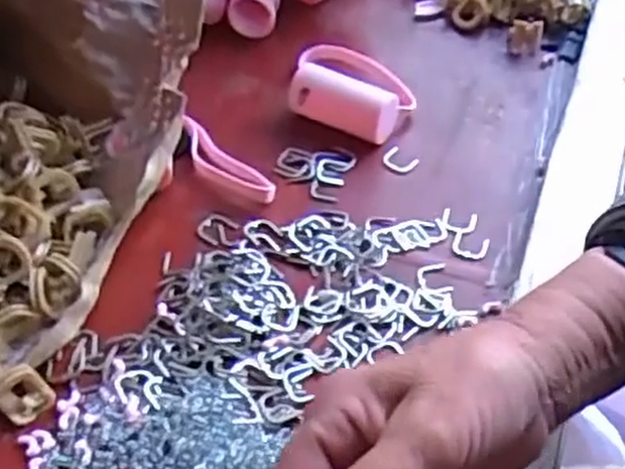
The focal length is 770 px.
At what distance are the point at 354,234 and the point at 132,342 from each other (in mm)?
131

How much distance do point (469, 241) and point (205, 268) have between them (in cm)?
14.6

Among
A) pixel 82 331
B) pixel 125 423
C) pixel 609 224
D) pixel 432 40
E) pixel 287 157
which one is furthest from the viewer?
pixel 432 40

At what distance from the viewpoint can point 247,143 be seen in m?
0.492

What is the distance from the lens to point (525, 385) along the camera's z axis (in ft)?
0.824

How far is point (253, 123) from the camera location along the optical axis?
50.9 cm

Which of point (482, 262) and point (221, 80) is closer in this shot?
point (482, 262)

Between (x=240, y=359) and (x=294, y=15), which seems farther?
(x=294, y=15)

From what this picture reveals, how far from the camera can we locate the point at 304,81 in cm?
49.3

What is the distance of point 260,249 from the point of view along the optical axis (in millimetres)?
427

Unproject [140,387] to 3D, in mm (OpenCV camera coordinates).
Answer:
(-80, 72, 369)

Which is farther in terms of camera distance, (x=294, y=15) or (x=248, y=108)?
(x=294, y=15)

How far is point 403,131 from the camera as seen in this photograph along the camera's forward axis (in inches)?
19.50

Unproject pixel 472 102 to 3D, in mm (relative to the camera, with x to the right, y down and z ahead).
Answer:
(107, -87, 518)

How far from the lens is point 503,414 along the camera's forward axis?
243mm

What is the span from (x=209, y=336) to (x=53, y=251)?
9.0 cm

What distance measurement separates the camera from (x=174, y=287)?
0.409m

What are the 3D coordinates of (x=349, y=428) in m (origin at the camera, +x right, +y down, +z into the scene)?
(0.012, 0.063, 0.249)

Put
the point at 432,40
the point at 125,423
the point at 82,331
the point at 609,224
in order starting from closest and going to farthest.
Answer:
1. the point at 609,224
2. the point at 125,423
3. the point at 82,331
4. the point at 432,40

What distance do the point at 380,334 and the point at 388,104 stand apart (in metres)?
0.156

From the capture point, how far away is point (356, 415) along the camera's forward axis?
25.0 cm

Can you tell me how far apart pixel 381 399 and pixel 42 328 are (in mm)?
206

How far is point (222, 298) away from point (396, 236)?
0.345 ft
